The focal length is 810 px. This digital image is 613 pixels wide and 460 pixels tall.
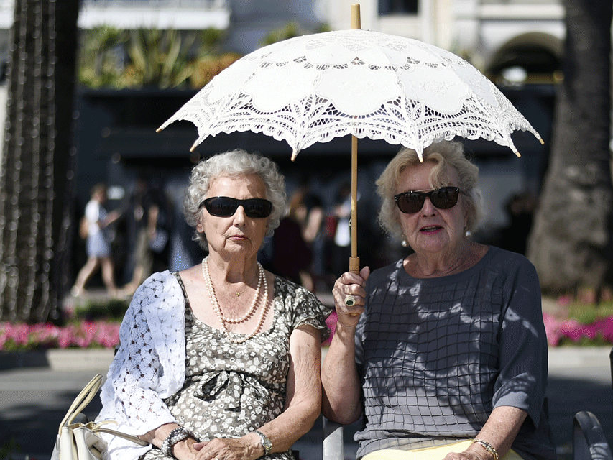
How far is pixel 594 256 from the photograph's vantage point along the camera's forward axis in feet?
30.7

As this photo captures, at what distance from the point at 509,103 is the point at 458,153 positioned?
27cm

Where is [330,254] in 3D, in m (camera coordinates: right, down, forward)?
(0.46, 0.46, 15.11)

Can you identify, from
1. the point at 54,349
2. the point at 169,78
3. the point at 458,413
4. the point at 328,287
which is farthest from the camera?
the point at 169,78

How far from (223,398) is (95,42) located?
1883 centimetres

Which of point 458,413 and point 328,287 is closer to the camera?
point 458,413

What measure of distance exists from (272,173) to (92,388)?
1052 millimetres

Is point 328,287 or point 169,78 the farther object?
point 169,78

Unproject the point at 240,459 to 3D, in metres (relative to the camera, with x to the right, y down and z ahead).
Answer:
(-0.23, 0.79, 2.81)

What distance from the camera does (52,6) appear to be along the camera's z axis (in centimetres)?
863

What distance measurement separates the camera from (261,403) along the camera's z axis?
296 centimetres

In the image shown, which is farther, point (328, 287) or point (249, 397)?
point (328, 287)

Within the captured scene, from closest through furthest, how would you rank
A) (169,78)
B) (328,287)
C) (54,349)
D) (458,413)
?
(458,413)
(54,349)
(328,287)
(169,78)

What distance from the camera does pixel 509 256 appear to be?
2.99 meters

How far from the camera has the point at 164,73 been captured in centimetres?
1822

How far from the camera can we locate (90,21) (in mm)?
22355

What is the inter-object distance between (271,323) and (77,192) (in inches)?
555

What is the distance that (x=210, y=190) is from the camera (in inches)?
125

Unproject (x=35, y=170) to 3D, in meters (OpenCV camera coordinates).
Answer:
(-2.83, -0.62, 8.68)

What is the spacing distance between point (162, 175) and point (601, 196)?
8.71 meters

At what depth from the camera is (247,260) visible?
319 cm

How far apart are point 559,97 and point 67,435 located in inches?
341

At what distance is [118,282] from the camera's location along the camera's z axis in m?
16.5
